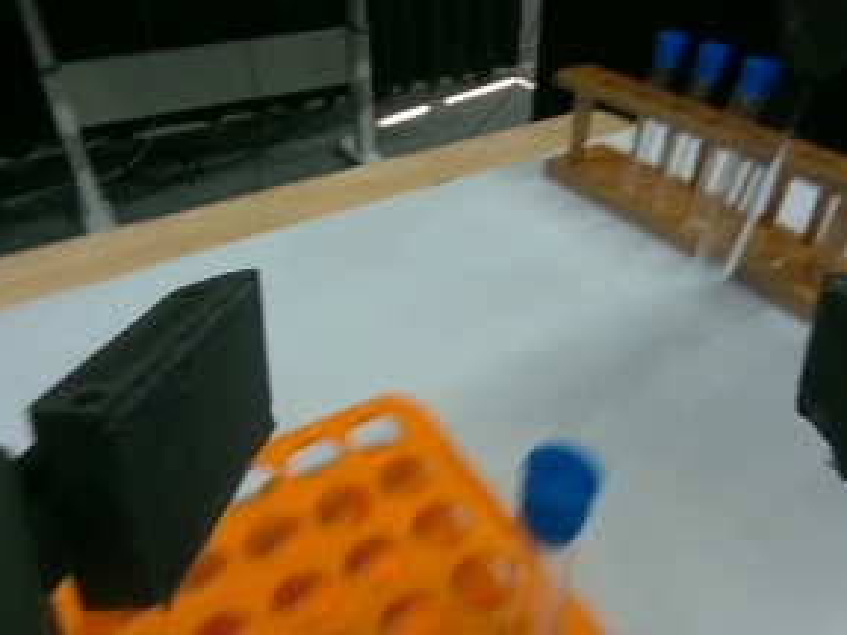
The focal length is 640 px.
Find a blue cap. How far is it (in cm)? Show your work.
Position in the image: (559, 468)
Edge pixels: (560, 444), (560, 544)
Apparent size = 544 - 444 = 100 px
Real size ~ 2.1 cm
Distance = focal length * real size / apparent size = 640 * 2.1 / 100 = 13.4 cm
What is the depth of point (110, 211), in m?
1.628
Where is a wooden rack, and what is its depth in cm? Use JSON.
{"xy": [789, 258], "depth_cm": 40.5}
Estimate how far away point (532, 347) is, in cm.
34.7
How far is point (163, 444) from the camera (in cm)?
6.9
